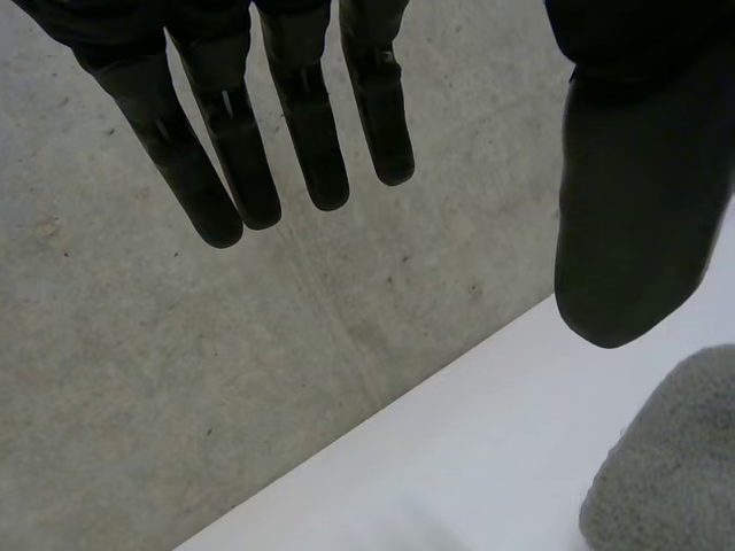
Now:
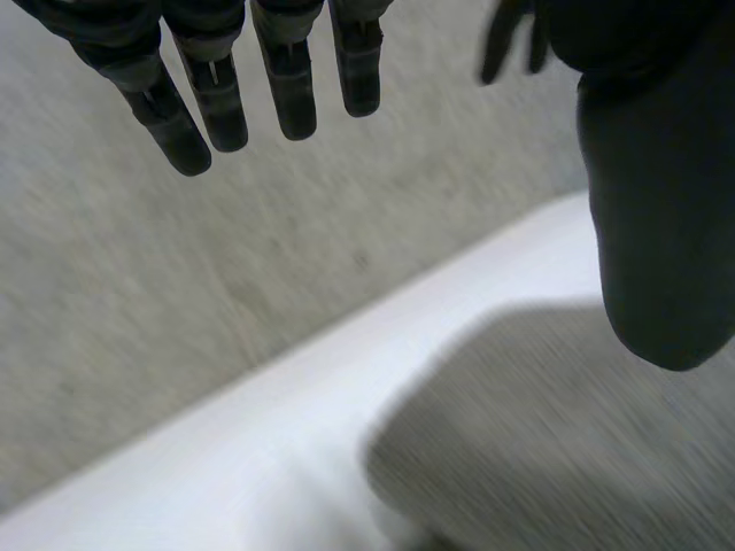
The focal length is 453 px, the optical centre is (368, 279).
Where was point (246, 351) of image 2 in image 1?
[367, 390]
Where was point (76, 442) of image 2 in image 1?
[219, 484]
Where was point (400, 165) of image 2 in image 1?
[505, 191]
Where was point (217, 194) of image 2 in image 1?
[333, 237]
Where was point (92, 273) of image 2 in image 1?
[226, 321]
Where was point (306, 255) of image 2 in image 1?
[419, 290]
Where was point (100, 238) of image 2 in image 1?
[231, 287]
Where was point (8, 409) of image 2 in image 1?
[161, 453]
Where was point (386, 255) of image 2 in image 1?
[498, 284]
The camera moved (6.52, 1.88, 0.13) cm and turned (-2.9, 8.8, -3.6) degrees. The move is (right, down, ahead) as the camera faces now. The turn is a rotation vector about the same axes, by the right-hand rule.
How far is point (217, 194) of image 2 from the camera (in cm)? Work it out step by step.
Match in image 1: (333, 237)
Lens distortion: small
Corrected for the turn = (333, 237) rotated by (2.9, -8.8, 3.6) degrees = (265, 208)
Parallax in x = 265 - 217 = 48 px
Pixels from centre = 265 - 368 = -103 px
Depth = (focal length * move right - pixels from centre * move ahead) / parallax = (453 * 6.52 - (-103) * 0.13) / 48 = (2953.56 - (-13.39)) / 48 = 2966.95 / 48 = 61.8 cm
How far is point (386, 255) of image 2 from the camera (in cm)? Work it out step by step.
Match in image 1: (498, 284)
Lens distortion: small
Corrected for the turn = (498, 284) rotated by (2.9, -8.8, 3.6) degrees = (426, 267)
Parallax in x = 426 - 386 = 40 px
Pixels from centre = 426 - 368 = 58 px
Depth = (focal length * move right - pixels from centre * move ahead) / parallax = (453 * 6.52 - 58 * 0.13) / 40 = (2953.56 - 7.54) / 40 = 2946.02 / 40 = 73.7 cm
